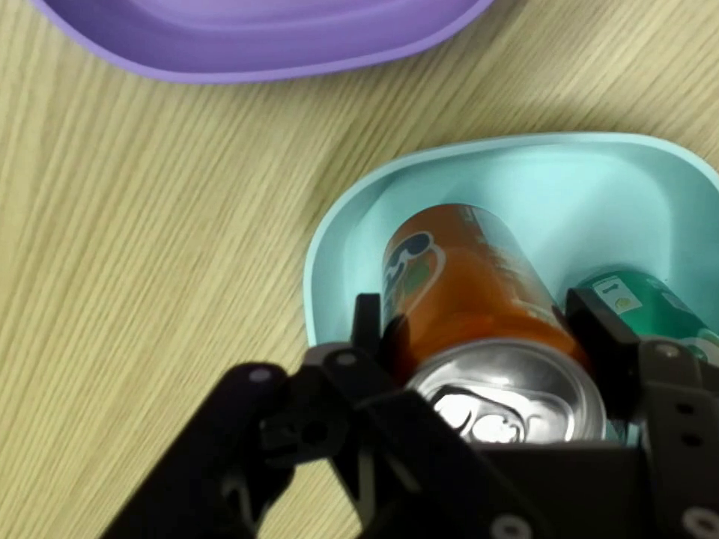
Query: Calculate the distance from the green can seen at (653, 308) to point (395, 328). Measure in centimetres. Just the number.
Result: 13.3
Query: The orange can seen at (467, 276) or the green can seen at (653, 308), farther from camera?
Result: green can
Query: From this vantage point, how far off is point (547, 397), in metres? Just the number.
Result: 0.128
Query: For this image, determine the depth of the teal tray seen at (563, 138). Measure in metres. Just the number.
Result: 0.199
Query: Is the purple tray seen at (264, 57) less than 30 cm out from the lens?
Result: Yes
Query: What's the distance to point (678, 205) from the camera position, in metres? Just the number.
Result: 0.233
